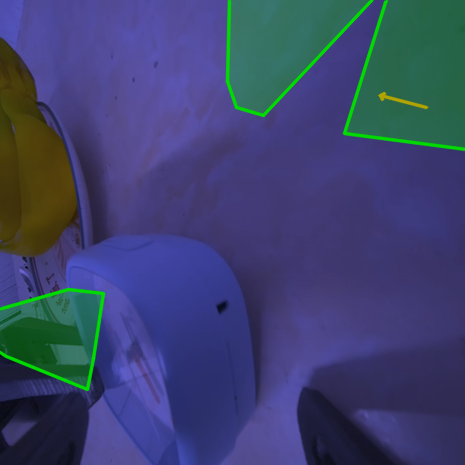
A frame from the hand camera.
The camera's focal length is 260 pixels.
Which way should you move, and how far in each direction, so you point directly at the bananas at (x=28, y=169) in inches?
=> 4.6 inches left and 2.1 inches up
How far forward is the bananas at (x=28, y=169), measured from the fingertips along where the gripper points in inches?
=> 4.7 inches
